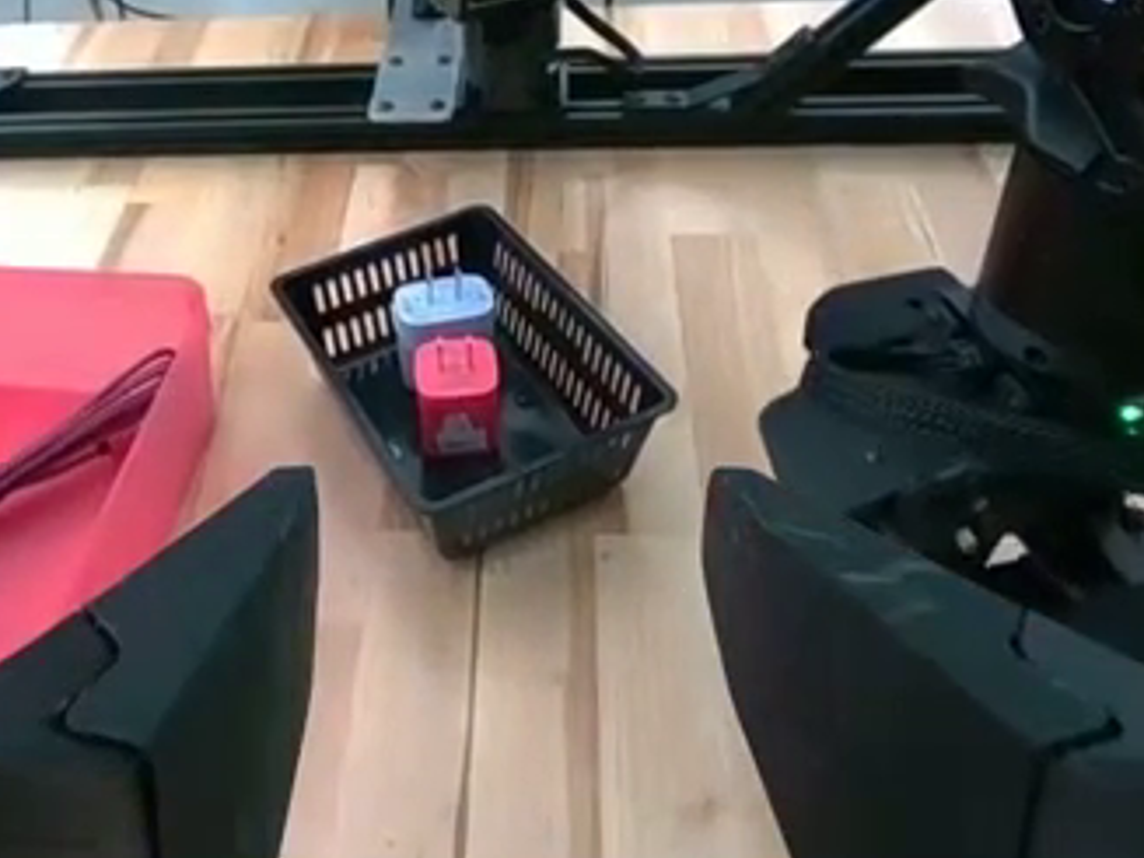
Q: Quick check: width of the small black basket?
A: 11.3 centimeters
